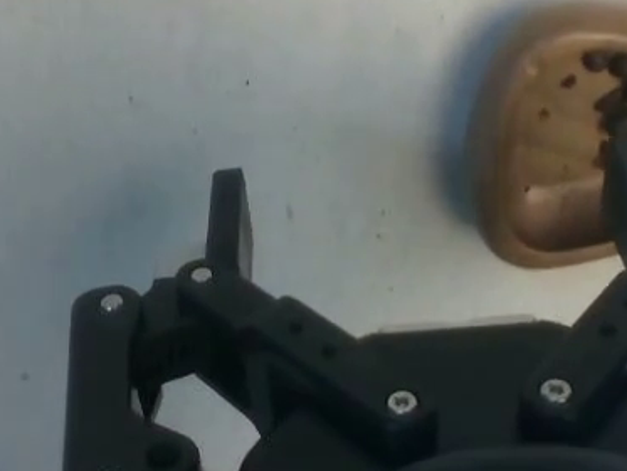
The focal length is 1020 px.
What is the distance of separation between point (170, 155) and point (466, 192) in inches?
3.54

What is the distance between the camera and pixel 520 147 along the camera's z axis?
0.297m

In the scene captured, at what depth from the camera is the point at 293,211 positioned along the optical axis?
0.314m

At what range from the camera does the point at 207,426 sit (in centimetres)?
35.9

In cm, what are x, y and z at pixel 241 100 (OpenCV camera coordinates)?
(-2.1, -3.8, 29.4)

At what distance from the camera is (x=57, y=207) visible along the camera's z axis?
309 mm

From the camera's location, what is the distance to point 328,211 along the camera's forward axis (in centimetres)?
31.5

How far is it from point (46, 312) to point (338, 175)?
0.346 ft

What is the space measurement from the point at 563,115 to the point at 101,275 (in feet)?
0.486

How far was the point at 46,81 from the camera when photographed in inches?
11.36

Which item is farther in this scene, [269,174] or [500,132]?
[269,174]

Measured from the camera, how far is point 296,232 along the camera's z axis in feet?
1.044

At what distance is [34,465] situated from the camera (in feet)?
1.196

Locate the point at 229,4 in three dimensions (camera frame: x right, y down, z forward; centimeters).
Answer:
(-2.3, -6.2, 28.0)

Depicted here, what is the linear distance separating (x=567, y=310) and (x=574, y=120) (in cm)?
7.2

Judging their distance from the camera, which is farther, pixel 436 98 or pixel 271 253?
pixel 271 253

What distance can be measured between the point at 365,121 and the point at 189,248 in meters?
0.068

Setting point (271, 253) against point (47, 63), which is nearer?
point (47, 63)

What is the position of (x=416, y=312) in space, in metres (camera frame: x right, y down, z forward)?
(0.034, 0.025, 0.337)

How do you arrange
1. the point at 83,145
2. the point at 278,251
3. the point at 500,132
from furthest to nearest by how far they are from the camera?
the point at 278,251, the point at 83,145, the point at 500,132

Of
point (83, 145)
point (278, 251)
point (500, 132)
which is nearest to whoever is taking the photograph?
point (500, 132)

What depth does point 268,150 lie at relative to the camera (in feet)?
0.994

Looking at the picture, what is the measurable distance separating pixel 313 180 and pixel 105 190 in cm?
6.3
